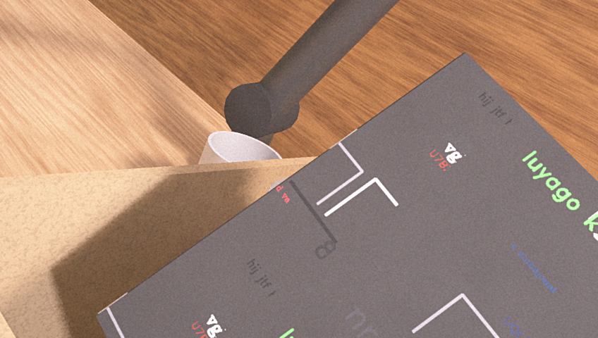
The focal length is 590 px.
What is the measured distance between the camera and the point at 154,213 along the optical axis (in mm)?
315

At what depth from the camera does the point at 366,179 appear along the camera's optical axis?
0.212 metres

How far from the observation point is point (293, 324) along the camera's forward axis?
198 millimetres

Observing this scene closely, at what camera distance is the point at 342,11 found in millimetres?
571

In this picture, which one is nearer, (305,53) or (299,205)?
(299,205)

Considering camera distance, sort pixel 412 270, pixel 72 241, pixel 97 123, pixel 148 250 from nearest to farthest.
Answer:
1. pixel 412 270
2. pixel 72 241
3. pixel 148 250
4. pixel 97 123

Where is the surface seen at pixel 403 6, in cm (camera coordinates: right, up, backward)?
(14.8, 23.1, -84.3)

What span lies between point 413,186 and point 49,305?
200mm

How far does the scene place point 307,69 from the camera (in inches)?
23.72

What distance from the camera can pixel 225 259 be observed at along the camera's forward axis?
211 mm

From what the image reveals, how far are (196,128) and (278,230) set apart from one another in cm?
60.5

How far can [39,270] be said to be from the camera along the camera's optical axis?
282mm

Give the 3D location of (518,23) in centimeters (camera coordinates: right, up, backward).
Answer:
(27.3, 18.1, -73.6)

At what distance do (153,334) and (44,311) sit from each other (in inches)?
4.86

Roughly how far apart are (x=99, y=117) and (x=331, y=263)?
1.888ft

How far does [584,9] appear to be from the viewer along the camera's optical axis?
685mm

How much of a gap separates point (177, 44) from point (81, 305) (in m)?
0.935

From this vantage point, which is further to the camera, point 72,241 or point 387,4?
point 387,4

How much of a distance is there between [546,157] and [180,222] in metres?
0.204

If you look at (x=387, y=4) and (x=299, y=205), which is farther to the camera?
(x=387, y=4)

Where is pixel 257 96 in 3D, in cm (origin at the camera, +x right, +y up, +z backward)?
(-4.3, 7.6, -62.1)

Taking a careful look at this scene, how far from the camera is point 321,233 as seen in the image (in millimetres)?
207

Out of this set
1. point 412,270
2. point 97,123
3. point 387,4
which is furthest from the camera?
point 97,123
